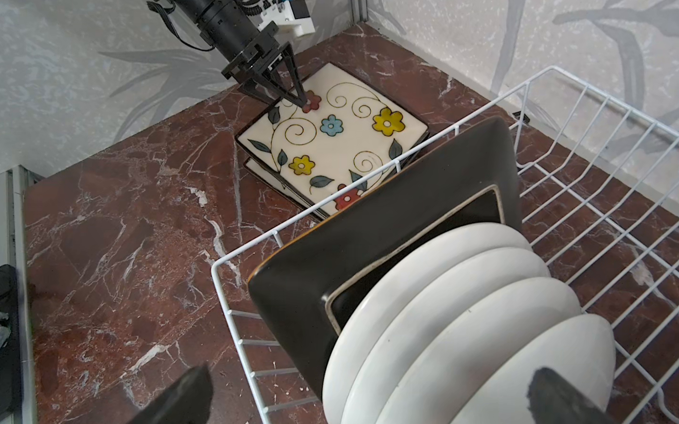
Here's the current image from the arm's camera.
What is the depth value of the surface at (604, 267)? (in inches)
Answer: 13.7 in
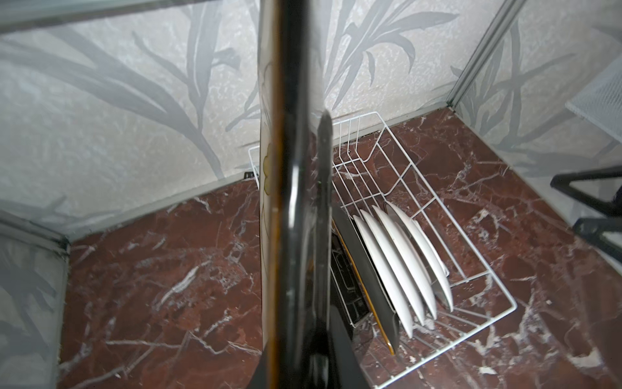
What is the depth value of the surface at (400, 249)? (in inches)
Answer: 12.2 in
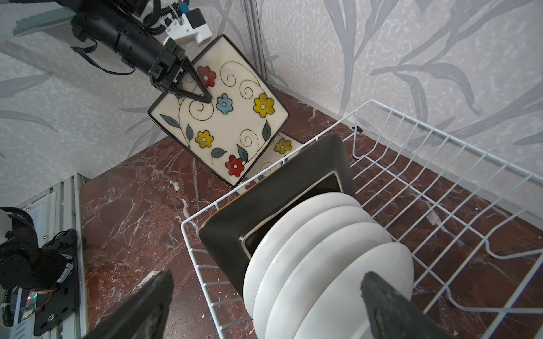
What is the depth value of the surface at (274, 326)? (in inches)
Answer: 7.0 in
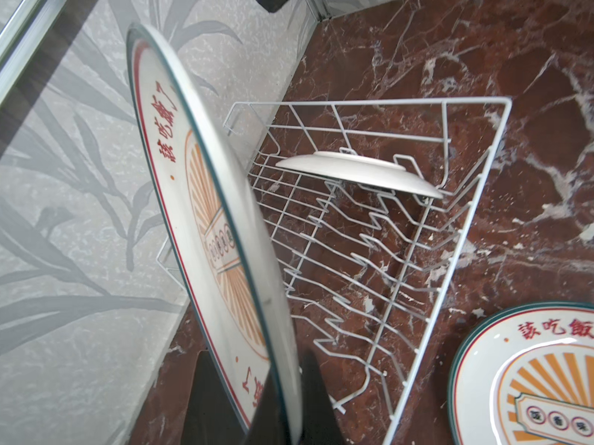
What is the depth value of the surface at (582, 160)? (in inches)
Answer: 10.9 in
